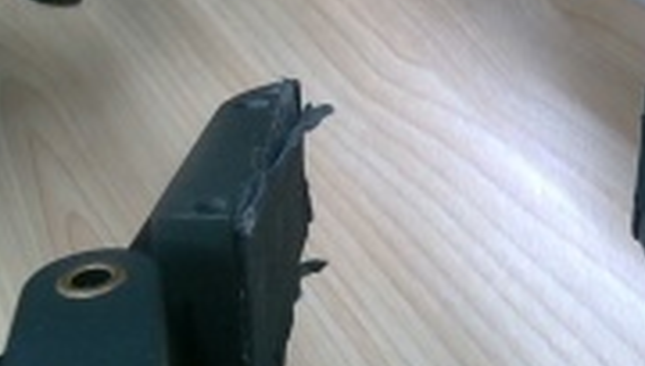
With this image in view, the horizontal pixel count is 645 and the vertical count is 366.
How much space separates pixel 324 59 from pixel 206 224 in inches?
8.62

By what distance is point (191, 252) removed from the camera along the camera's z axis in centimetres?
7.4

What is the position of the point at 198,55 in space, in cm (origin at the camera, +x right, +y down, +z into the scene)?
(-4.8, -5.1, 31.2)

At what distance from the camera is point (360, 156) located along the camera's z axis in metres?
0.26

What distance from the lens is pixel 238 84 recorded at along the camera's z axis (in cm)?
29.7

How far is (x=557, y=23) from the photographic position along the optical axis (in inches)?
10.00

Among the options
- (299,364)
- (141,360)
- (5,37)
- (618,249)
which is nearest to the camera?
(141,360)

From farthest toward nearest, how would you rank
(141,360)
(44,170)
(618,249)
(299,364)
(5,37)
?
(5,37)
(44,170)
(299,364)
(618,249)
(141,360)

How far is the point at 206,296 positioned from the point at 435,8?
0.22m

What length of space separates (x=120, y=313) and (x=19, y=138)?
28.1 centimetres

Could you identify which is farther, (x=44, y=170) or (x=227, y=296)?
(x=44, y=170)

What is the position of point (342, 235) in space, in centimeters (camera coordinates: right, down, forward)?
(0.7, 1.6, 24.9)

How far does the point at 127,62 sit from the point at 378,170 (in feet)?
0.42

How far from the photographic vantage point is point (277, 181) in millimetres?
85

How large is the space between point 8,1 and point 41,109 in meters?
0.08

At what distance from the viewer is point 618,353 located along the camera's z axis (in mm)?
201

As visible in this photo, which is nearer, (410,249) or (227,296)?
(227,296)

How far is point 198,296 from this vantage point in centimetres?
7.6

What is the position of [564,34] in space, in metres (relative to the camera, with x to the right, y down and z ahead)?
(0.081, -0.050, 0.251)

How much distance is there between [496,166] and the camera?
239 mm

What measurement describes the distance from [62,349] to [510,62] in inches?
8.42

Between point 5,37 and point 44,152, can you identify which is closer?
point 44,152

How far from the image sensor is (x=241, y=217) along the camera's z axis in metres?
0.07
